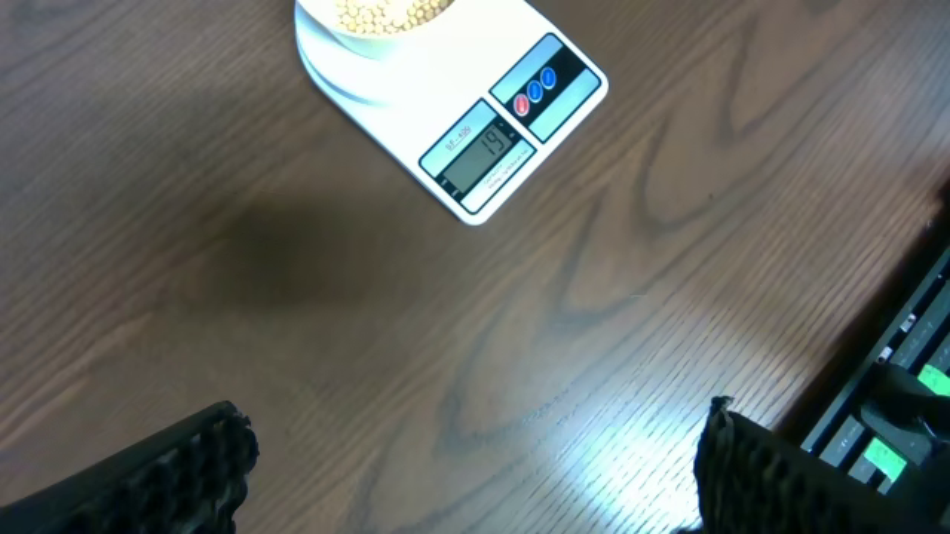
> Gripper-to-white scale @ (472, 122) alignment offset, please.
0.2 inches to the left and 0.6 inches up in the gripper's frame.
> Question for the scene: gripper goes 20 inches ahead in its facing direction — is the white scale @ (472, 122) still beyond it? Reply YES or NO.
NO.
